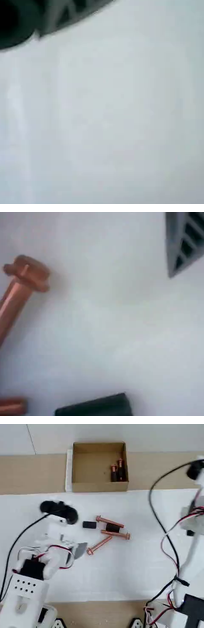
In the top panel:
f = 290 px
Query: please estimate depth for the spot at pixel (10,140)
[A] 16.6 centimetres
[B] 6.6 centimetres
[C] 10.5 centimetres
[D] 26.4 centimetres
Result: D
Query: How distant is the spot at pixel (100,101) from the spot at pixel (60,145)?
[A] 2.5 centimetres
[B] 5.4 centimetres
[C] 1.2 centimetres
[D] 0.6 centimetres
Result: B
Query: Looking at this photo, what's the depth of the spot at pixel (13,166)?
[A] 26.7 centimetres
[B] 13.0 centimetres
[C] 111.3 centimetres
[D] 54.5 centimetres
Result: A
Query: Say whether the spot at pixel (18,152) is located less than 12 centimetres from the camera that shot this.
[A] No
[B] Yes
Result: A
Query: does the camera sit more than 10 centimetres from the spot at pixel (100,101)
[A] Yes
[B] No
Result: A
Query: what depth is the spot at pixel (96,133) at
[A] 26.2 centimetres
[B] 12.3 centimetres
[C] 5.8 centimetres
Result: A
